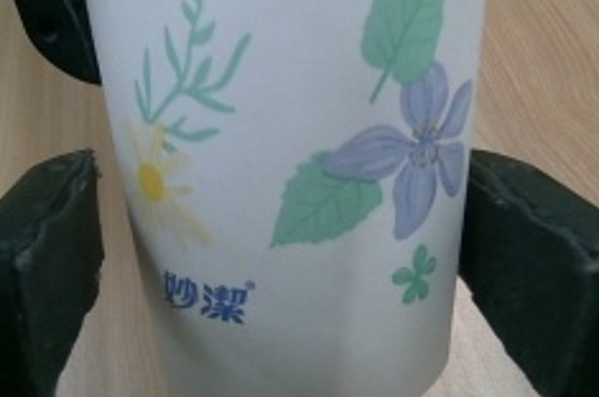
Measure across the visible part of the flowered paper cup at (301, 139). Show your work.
Actual span ≈ 4.8 cm
Edges: (115, 139), (467, 139)
Span in the image = 467 - 115 = 352 px
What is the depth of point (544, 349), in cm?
6.8
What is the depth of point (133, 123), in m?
0.077
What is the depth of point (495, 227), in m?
0.076
